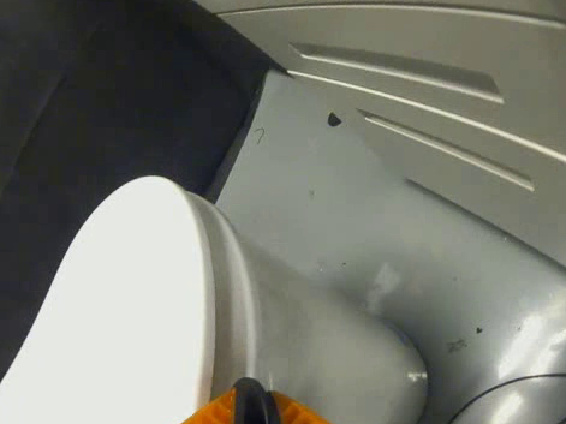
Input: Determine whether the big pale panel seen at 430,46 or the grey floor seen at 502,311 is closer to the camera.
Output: the big pale panel
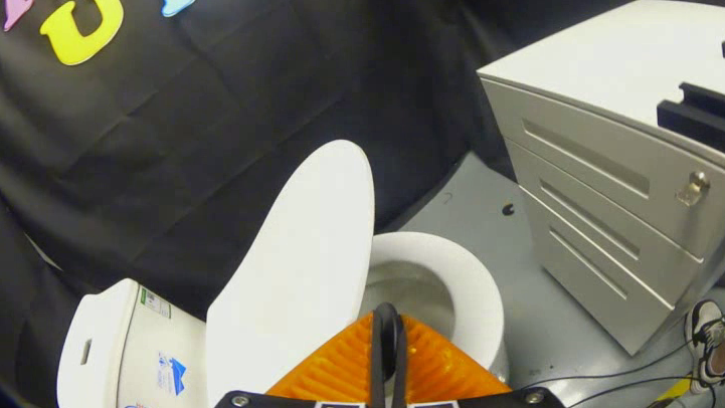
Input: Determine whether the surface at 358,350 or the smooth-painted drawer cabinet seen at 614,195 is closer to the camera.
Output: the surface at 358,350
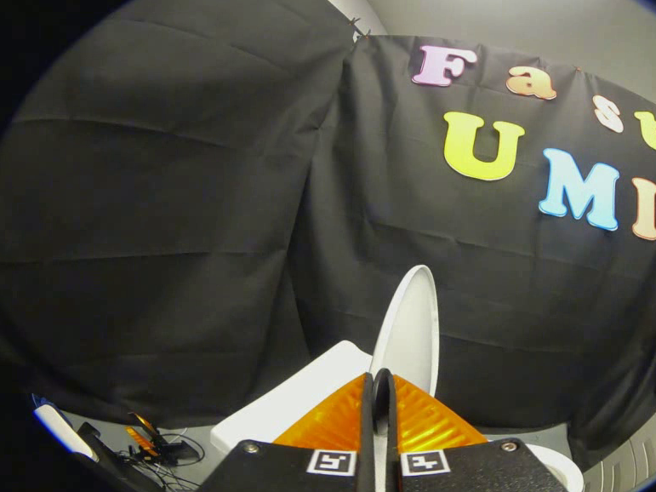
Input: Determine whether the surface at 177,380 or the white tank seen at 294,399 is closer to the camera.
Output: the white tank seen at 294,399
